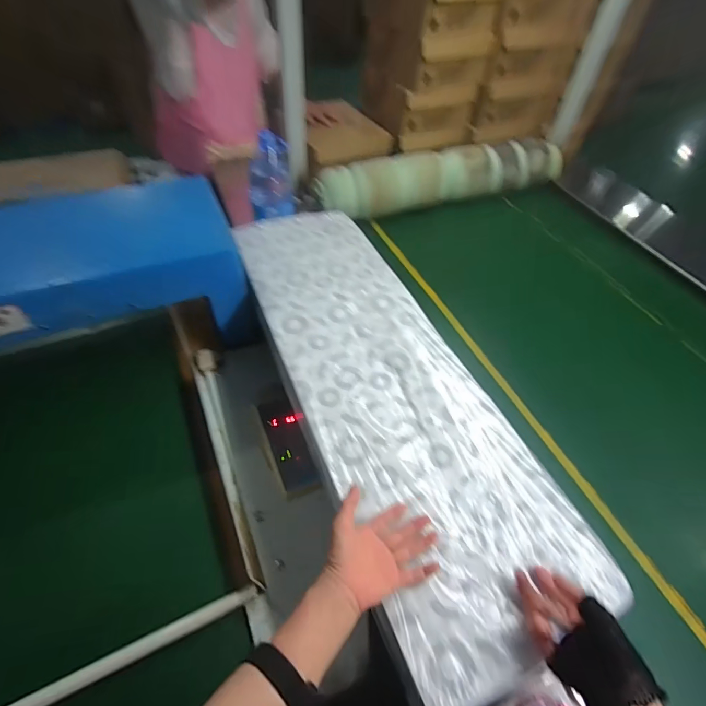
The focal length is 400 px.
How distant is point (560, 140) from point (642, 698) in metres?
1.40

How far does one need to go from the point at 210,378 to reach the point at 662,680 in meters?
0.87

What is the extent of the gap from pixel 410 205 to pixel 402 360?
0.65 m

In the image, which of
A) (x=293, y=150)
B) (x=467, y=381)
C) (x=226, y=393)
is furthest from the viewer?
(x=293, y=150)

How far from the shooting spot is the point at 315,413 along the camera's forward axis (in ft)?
1.97

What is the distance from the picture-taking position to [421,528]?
494 millimetres

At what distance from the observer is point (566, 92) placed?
1168 millimetres

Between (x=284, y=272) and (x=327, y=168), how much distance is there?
41.2cm

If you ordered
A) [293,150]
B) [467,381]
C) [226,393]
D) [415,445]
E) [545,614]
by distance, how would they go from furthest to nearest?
[293,150] → [226,393] → [467,381] → [415,445] → [545,614]

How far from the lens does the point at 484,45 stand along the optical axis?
106.4 centimetres

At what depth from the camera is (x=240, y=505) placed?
66.3 centimetres

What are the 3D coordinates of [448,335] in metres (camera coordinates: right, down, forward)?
(0.216, -0.039, 0.899)

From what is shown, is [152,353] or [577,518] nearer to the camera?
[577,518]

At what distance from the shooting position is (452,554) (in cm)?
48.4

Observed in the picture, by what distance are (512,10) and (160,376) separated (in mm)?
1298

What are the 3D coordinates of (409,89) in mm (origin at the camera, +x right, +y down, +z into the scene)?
(150, -705, 1065)

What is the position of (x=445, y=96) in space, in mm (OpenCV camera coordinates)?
(262, -726, 1128)

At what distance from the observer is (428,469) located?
1.809ft

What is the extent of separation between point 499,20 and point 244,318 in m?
1.02

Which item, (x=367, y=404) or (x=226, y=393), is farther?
(x=226, y=393)

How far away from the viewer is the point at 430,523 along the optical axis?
1.634ft

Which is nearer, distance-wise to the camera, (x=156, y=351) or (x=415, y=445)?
(x=415, y=445)

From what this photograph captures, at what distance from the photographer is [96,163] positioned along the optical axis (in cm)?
108.0
